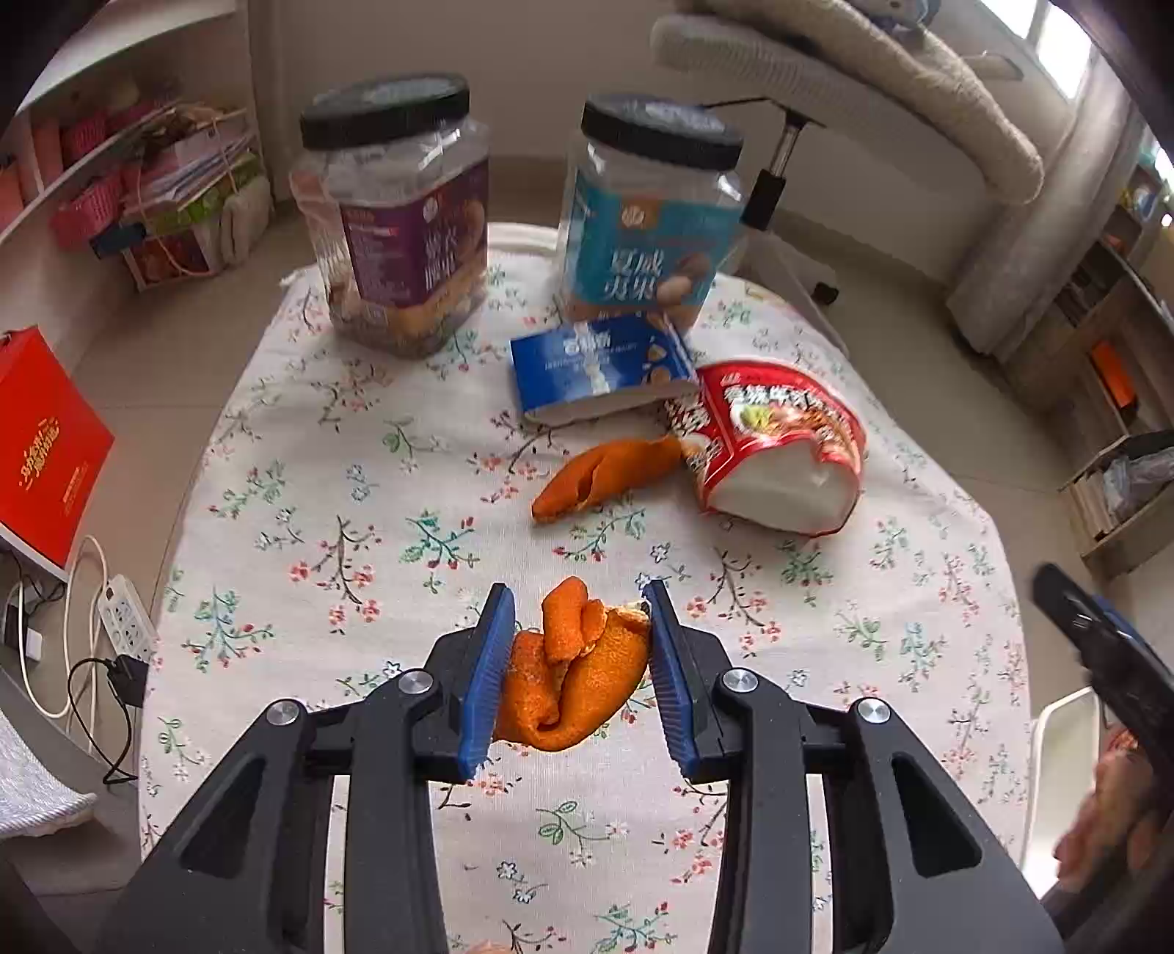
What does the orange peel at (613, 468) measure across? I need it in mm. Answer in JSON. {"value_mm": 27}
